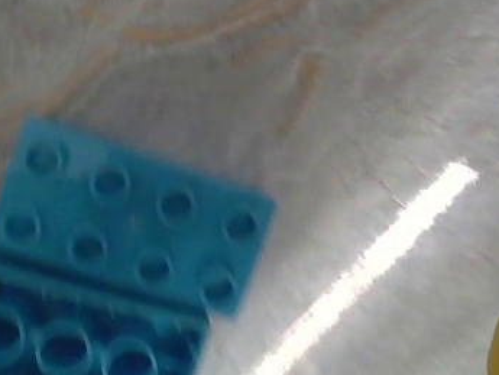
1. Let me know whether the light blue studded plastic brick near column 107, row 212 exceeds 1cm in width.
yes
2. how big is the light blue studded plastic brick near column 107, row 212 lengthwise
6.2cm
